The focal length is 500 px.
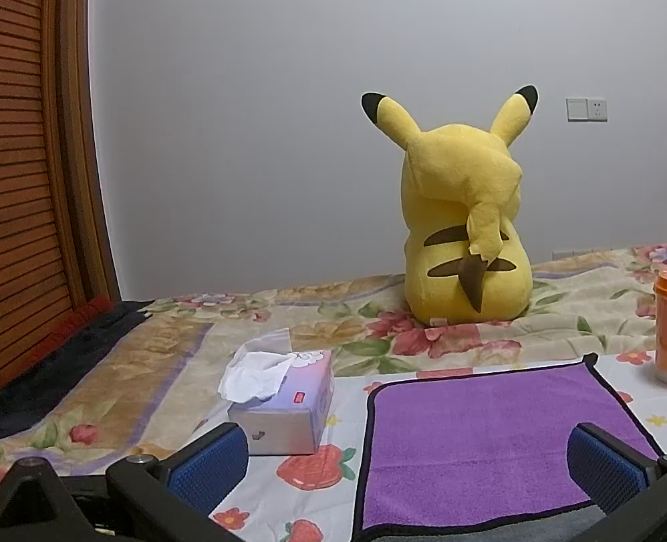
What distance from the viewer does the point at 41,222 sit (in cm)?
84.8

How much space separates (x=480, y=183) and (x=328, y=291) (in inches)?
18.89

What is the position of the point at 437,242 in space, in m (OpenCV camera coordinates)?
(0.180, -0.051, 0.855)

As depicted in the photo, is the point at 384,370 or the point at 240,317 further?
the point at 240,317

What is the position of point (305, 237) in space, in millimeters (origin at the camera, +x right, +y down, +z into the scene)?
(-107, -127, 1898)

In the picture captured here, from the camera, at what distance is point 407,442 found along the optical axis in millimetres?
482

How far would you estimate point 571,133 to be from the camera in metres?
1.70

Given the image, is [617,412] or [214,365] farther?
[214,365]

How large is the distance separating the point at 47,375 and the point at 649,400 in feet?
2.82

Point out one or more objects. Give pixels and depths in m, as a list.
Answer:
- purple towel (489, 438): 0.463 m
- tissue box (286, 401): 0.493 m
- yellow plush toy (462, 244): 0.826 m

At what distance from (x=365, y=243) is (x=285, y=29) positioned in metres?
0.88

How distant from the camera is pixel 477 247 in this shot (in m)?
0.79

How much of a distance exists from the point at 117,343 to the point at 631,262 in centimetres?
111.7

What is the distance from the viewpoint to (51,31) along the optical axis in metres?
0.83

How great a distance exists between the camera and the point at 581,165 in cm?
172.1

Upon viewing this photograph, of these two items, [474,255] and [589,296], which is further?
[589,296]

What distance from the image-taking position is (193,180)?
1.89m

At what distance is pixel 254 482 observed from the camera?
0.45m
